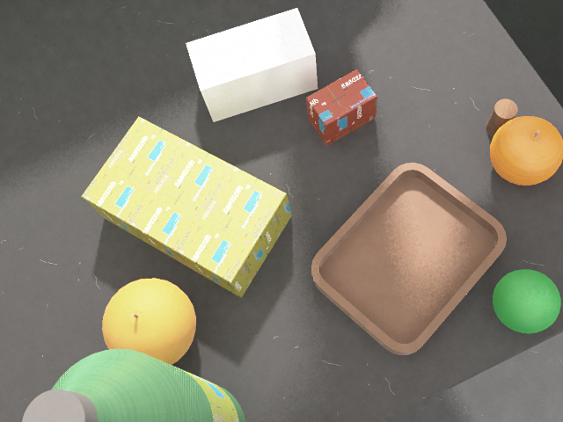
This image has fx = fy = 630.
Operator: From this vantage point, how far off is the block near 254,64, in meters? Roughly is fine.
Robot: ~0.63 m.
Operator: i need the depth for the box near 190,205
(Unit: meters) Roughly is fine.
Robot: ~0.59 m.
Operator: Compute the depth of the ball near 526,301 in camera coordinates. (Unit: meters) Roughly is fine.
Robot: ~0.54 m.
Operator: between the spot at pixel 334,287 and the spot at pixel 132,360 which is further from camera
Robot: The spot at pixel 334,287.
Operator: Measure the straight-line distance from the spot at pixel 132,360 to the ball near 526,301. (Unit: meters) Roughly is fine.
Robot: ~0.34 m.
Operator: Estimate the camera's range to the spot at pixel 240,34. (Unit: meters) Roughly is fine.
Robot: ~0.64 m.
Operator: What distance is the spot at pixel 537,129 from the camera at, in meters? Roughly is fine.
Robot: ~0.59 m.
